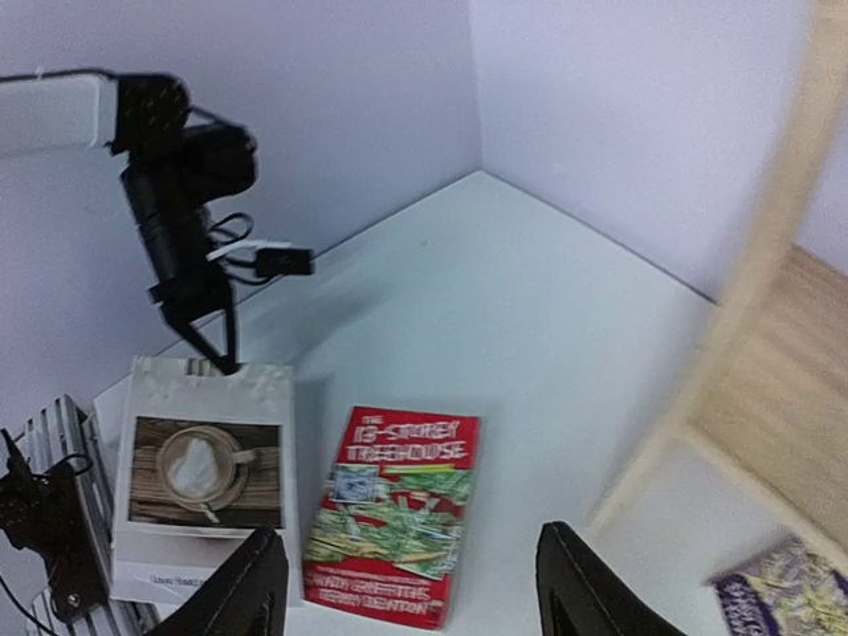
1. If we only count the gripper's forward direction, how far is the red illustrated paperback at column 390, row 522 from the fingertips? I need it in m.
0.19 m
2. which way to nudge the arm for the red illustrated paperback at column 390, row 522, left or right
Left
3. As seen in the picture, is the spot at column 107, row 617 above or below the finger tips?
Below
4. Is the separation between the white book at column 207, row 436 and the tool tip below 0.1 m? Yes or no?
No
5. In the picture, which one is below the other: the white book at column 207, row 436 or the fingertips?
The fingertips
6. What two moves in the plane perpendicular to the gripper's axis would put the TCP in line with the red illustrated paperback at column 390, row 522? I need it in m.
0.02 m to the left, then 0.23 m down
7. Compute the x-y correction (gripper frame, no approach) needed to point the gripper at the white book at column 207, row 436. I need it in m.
0.17 m to the left, then 0.16 m down
